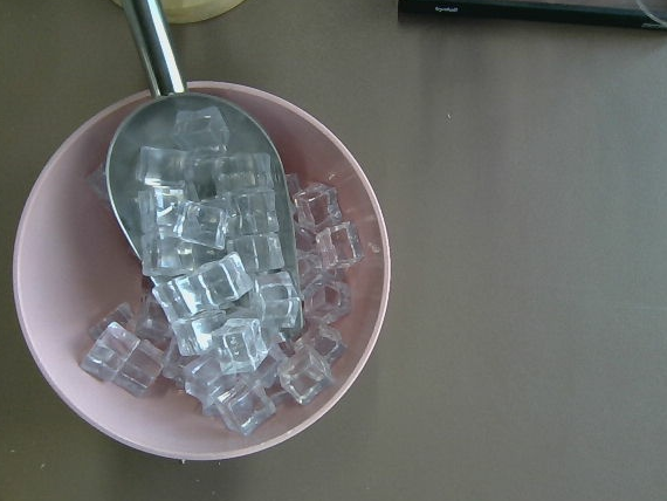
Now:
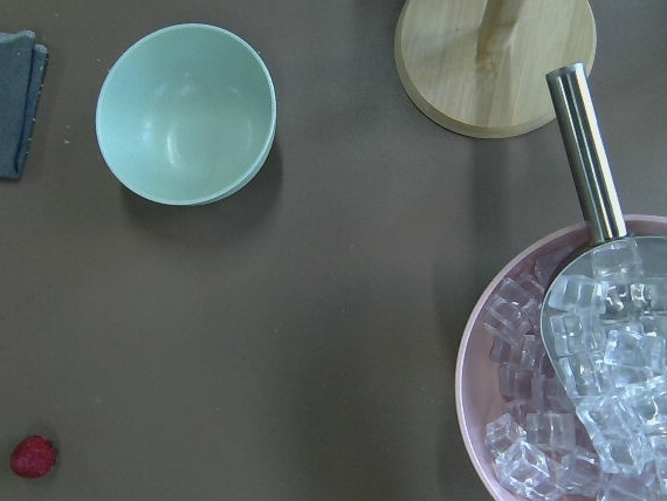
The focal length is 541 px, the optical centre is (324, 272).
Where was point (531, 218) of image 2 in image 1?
hidden
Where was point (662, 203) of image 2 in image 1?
[332, 102]
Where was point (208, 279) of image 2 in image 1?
out of view
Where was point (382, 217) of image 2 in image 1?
[46, 99]
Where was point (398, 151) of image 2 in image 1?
[69, 30]
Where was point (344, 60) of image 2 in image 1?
out of view
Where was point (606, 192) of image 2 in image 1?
[154, 44]
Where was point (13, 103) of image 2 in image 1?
out of view
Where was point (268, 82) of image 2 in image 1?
out of view
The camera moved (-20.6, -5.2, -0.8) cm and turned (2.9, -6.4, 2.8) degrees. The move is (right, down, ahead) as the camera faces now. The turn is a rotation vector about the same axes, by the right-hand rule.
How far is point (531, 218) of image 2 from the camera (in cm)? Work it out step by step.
In image 1: hidden, so can't triangulate
Estimated depth ≈ 40.8 cm
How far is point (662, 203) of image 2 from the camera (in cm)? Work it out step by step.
In image 1: (332, 102)
Lens distortion: small
Corrected for the turn = (332, 102) rotated by (-2.9, 6.4, -2.8) degrees = (385, 129)
Shift in x = 385 - 662 = -277 px
Pixels from centre = 385 - 324 = 61 px
Depth = (focal length * move right - pixels from centre * move ahead) / shift = (541 * (-20.6) - 61 * (-0.8)) / (-277) = (-11144.6 - (-48.8)) / (-277) = -11095.8 / (-277) = 40.1 cm
